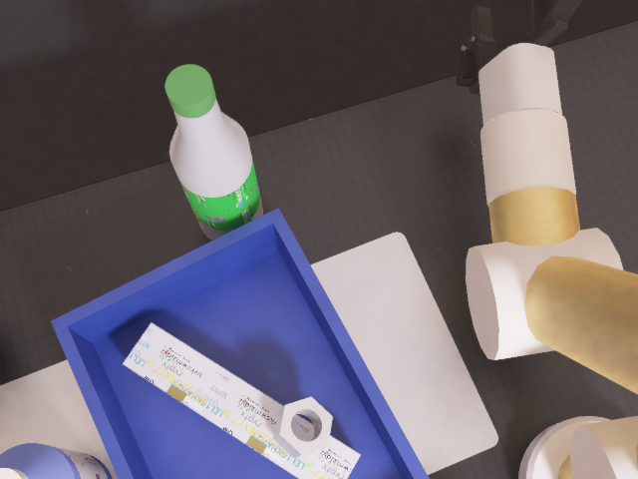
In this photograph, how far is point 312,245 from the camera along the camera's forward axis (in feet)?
2.291

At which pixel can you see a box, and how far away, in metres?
(232,404), 0.610 metres

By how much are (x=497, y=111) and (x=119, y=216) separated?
0.351 m

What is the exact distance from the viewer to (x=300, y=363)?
2.167 feet

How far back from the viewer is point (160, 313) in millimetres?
676

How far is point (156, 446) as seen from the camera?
0.639 meters

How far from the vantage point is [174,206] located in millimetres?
712

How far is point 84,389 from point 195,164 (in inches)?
7.58

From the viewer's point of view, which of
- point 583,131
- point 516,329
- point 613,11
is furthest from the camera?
point 613,11

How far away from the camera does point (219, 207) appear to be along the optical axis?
61.0 centimetres

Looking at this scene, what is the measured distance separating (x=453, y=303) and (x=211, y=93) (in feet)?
0.997

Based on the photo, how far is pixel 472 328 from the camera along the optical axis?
2.205ft

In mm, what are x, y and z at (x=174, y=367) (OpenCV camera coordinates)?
(-116, 103, 620)

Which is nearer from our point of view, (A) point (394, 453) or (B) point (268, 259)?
(A) point (394, 453)

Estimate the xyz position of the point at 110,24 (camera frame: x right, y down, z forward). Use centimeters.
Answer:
(-27.3, -28.1, 100.8)

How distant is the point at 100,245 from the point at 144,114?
577mm

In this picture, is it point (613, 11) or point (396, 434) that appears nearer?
point (396, 434)

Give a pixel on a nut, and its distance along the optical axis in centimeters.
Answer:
(287, 434), 57.5 centimeters

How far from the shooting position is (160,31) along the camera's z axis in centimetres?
105.5
